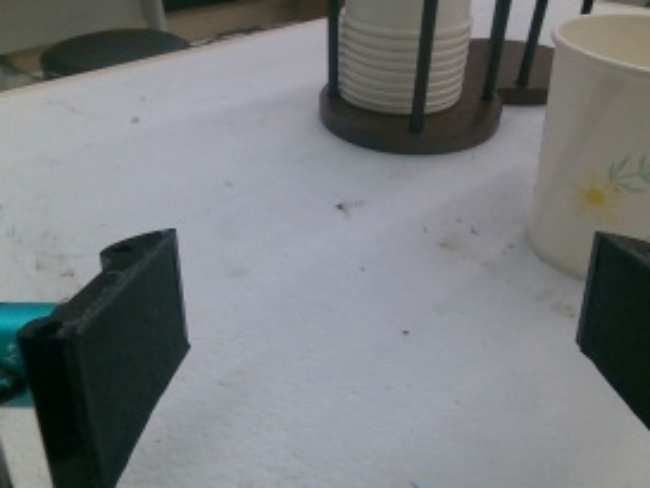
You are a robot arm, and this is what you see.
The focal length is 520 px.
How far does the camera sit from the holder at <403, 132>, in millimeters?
272mm

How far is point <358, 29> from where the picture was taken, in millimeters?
270mm

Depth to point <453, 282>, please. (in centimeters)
19.3cm

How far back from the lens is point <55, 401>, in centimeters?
6.7cm

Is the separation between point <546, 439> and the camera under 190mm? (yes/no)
yes

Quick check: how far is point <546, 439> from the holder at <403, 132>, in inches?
6.9in

